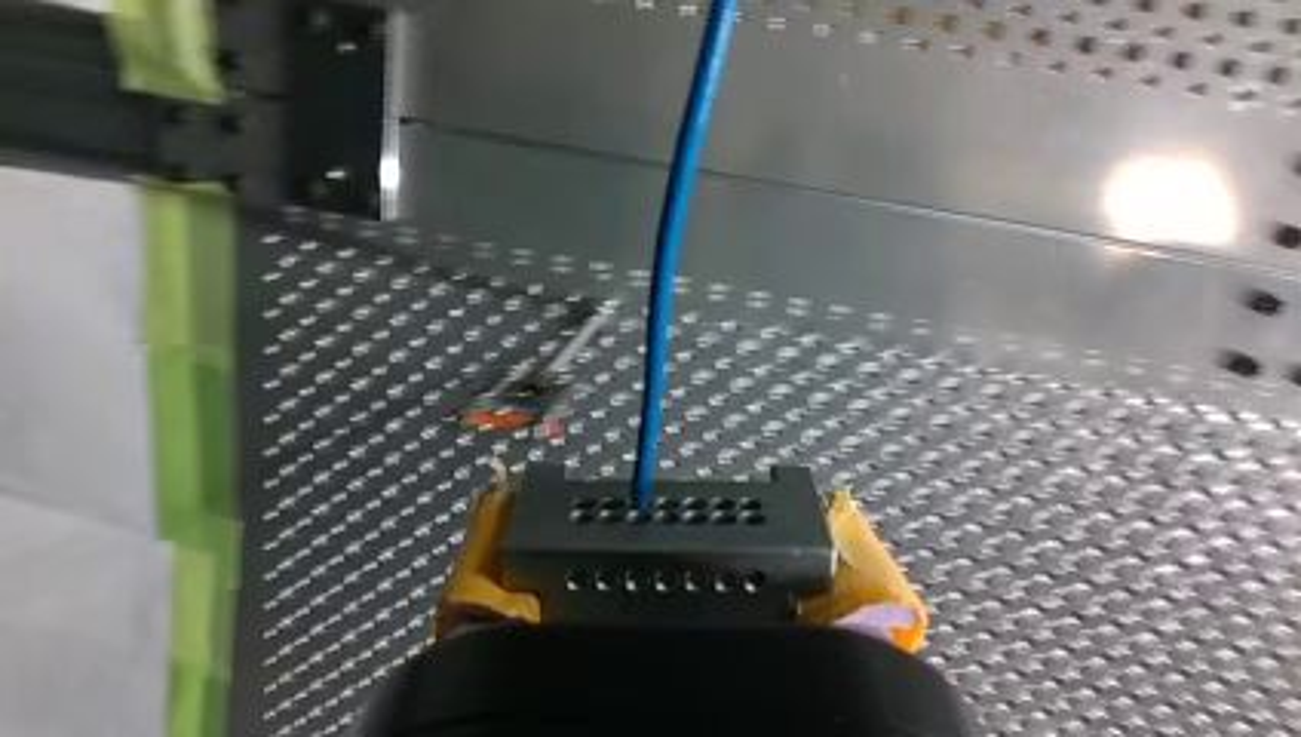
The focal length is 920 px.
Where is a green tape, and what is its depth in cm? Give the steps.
Pixel: (179, 75)
Endpoints: (118, 52), (213, 52)
Size in the image = 213 − 118 = 95 px
Physical size ≈ 4.9 cm
Distance from the camera = focal length × physical size / size in the image = 920 × 4.9 / 95 = 47.5 cm
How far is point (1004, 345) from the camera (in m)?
0.445
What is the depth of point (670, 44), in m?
0.423
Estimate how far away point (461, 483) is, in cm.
51.0
